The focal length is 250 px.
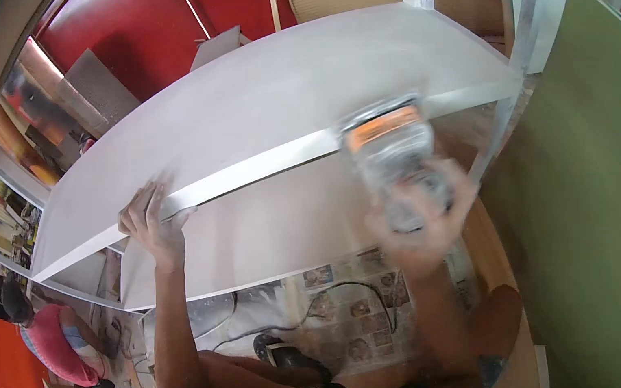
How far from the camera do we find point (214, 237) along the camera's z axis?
865 mm

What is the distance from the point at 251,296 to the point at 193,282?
23.2 cm

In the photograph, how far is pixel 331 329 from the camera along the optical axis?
0.729 meters

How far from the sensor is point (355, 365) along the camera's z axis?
646mm

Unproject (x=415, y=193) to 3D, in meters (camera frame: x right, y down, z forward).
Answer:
(0.086, -0.001, 0.193)

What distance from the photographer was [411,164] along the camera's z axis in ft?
0.744

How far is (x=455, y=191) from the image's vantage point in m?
0.202

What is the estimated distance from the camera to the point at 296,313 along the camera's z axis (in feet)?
2.533

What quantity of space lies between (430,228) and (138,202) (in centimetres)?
35.7

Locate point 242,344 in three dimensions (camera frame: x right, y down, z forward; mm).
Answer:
(-246, 531, 742)

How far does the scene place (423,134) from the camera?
0.222 meters

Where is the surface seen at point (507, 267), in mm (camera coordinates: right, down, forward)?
(674, 254, 632)

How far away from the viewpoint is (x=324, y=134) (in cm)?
27.1

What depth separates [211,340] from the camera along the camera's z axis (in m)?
0.790
